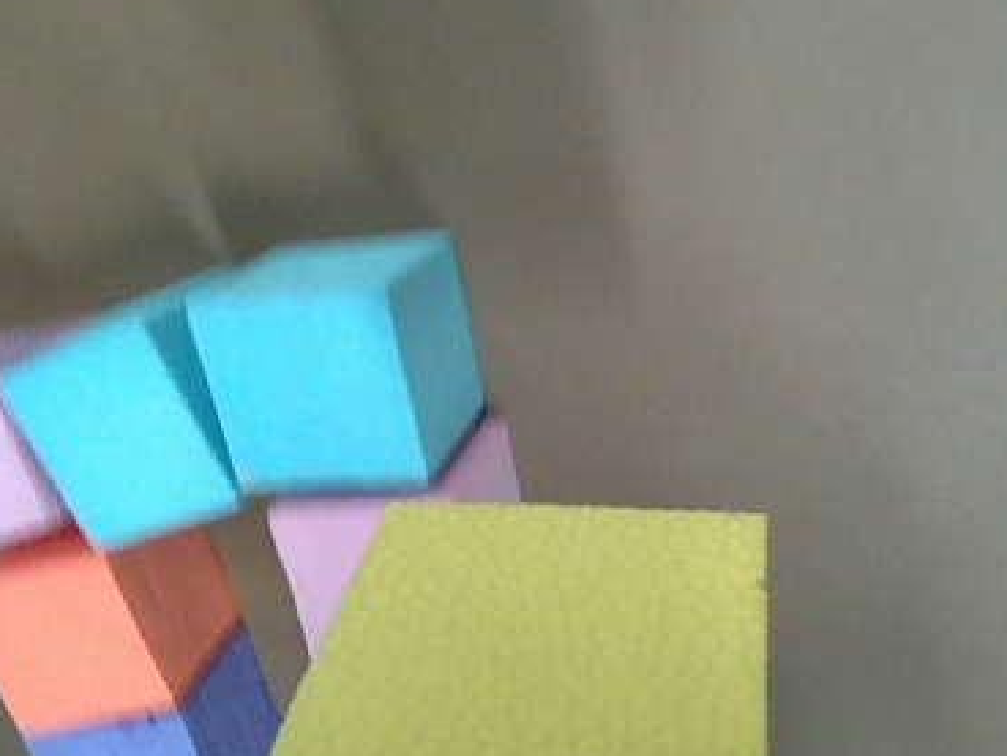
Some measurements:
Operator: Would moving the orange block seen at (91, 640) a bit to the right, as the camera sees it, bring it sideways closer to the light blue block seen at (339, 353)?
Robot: Yes
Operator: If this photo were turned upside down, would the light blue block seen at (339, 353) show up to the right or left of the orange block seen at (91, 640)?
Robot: Left
